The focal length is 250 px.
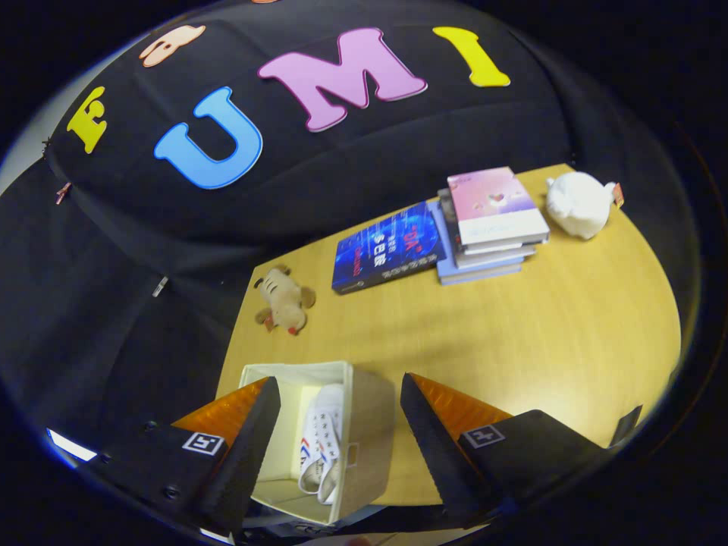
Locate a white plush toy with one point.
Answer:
(579,204)

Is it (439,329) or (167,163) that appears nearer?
(439,329)

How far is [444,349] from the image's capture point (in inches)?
15.21

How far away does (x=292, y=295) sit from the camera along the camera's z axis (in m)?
0.598

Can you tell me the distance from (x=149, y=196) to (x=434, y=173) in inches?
39.26

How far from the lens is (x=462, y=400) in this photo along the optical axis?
0.105m

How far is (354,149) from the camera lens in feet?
1.966

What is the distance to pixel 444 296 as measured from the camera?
17.96 inches

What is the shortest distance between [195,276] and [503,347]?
1140mm

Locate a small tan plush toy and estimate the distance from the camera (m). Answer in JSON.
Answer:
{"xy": [284, 301], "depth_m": 0.581}

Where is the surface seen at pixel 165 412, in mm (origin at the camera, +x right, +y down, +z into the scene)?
(-752, 618, 575)

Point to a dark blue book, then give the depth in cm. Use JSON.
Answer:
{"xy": [387, 249], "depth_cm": 53.5}

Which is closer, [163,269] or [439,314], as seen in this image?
[439,314]

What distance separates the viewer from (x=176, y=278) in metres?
0.888

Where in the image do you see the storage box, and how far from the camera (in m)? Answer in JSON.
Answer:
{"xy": [371, 425], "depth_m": 0.262}

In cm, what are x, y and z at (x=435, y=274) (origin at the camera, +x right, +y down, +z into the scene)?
(14.8, 0.4, 49.8)

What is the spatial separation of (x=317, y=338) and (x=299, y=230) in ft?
1.502

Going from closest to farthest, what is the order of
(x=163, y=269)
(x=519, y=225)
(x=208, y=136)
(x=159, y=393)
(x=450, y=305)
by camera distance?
(x=519, y=225) < (x=450, y=305) < (x=208, y=136) < (x=159, y=393) < (x=163, y=269)

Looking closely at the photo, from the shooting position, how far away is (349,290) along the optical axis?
1.871ft

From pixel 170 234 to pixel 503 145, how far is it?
1.249 m

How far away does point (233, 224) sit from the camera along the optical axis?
2.561 ft
